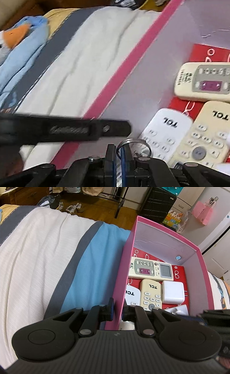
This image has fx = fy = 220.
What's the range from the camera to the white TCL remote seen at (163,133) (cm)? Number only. 24.8
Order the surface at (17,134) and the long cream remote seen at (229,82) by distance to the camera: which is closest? surface at (17,134)
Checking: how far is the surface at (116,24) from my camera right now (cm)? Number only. 52.4
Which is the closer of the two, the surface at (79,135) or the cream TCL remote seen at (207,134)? surface at (79,135)
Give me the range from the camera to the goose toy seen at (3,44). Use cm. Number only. 67.6
